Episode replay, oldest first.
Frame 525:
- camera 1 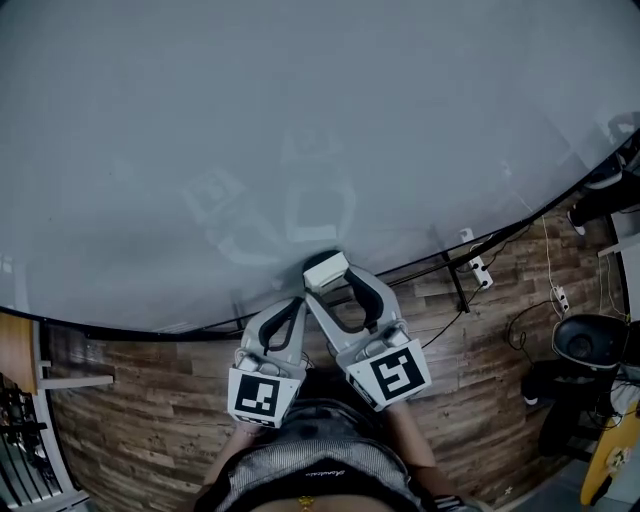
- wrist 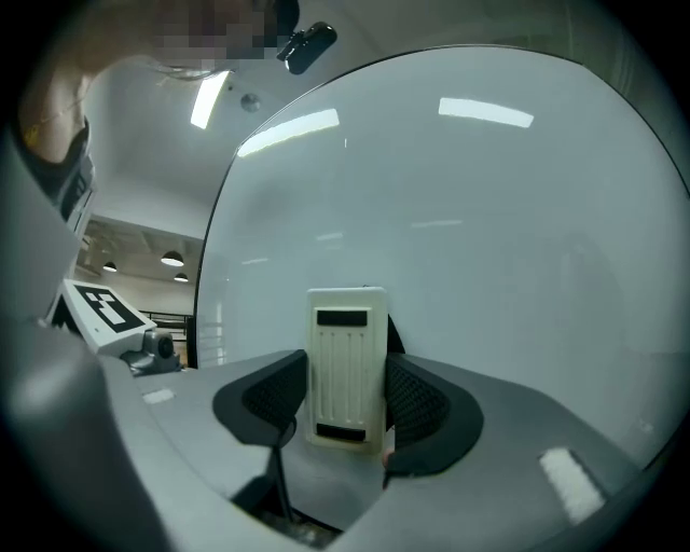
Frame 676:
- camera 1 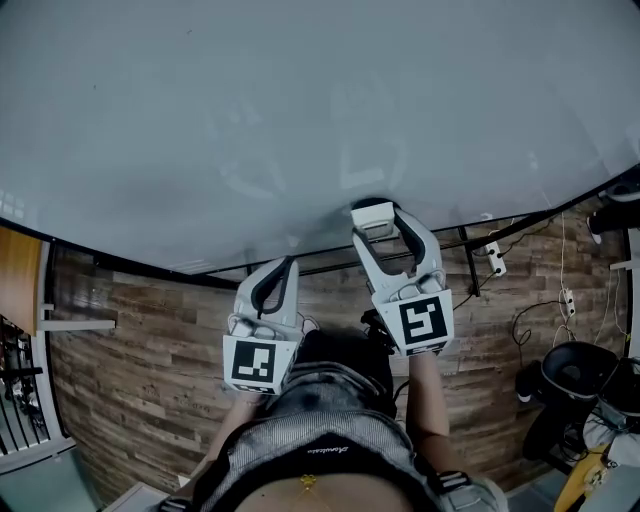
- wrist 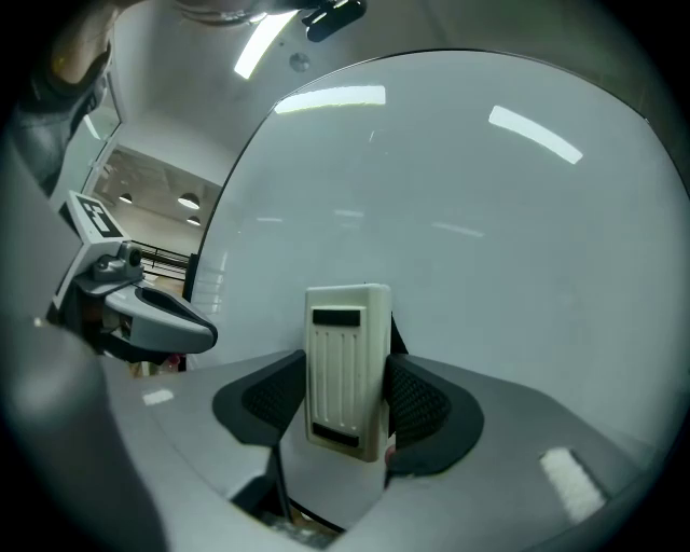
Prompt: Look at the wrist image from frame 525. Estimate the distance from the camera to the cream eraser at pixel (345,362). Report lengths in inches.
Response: 3.7 inches.

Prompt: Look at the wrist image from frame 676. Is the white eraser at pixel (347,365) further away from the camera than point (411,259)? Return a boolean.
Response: False

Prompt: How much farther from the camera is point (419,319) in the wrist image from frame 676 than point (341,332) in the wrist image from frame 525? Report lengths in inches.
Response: 0.9 inches.

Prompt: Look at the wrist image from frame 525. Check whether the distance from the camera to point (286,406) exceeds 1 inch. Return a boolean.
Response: True

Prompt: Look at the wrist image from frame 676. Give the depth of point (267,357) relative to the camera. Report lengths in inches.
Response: 3.2 inches.

